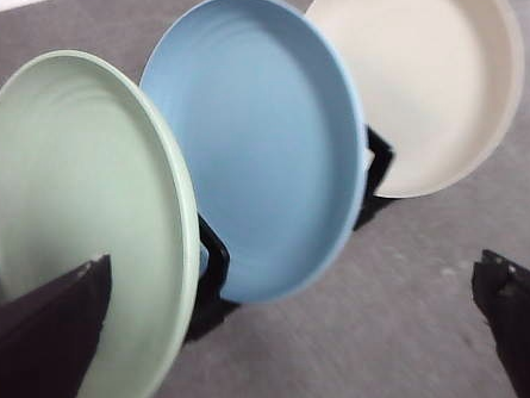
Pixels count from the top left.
how far from the plate at column 423, row 29 are the gripper tips right now
Answer in centimetres. Number only.
=> 38
